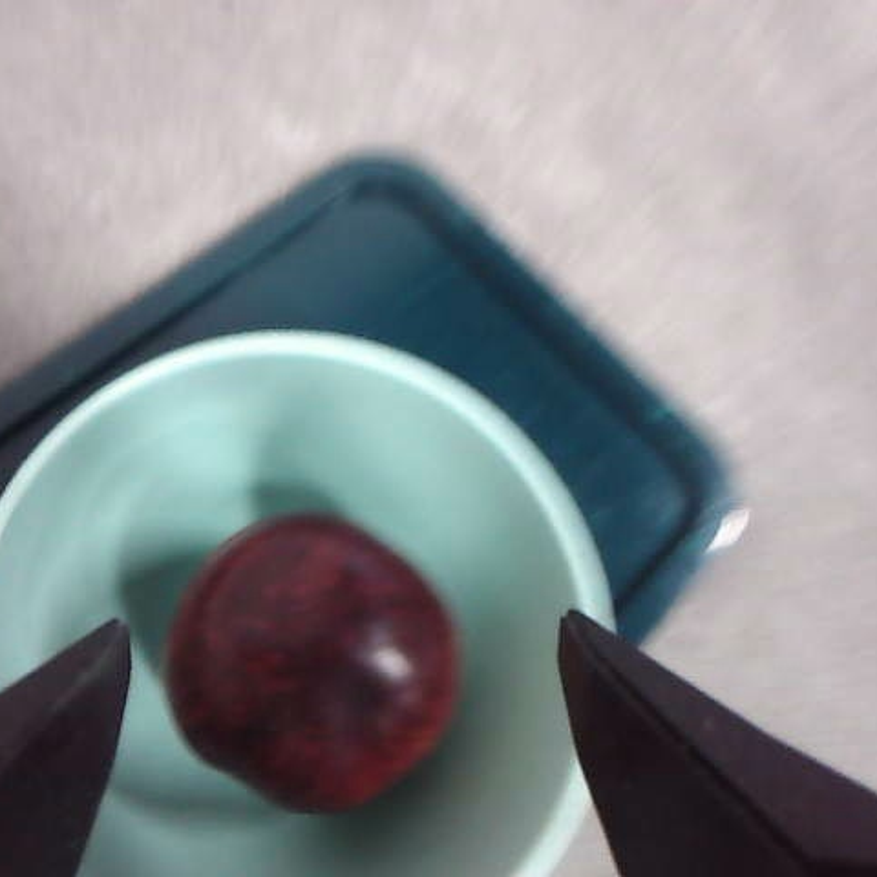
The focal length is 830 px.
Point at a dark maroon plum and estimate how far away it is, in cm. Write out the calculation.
Position in the image: (313, 664)
Opposite edges: (189, 590), (439, 737)
Apparent span = √((439 − 189)² + (737 − 590)²) = 290 px
Physical span ≈ 5.7 cm
Depth = focal length × physical span ÷ apparent span = 830 × 5.7 ÷ 290 = 16.3 cm
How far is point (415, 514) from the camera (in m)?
0.21
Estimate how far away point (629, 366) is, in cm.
25.5
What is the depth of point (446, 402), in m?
0.18
